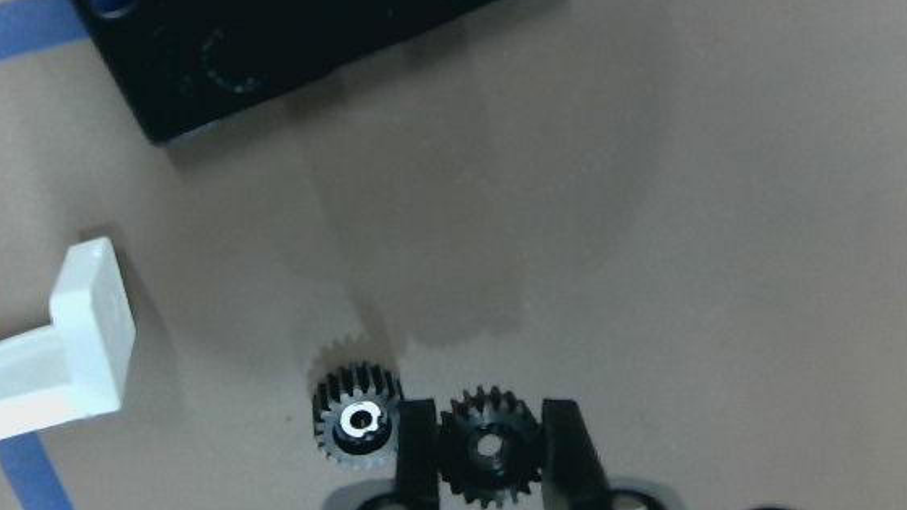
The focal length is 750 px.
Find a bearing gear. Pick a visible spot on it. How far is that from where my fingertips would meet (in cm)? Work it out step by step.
Where the fingertips would meet: at (488, 447), depth ≈ 16.0 cm
Bearing gear: at (493, 450), depth ≈ 15.1 cm
Ahead = object depth − fingertip depth = 15.1 − 16.0 = -0.9 cm
Right of the fingertips ≈ 0.0 cm
Down from the fingertips ≈ -0.3 cm
Straight-line distance = √(ahead² + right² + down²) = √((-0.9)² + 0.0² + (-0.3)²) = 0.9 cm
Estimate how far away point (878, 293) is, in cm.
19.7
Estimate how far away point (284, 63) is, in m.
0.143
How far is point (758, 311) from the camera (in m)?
0.191
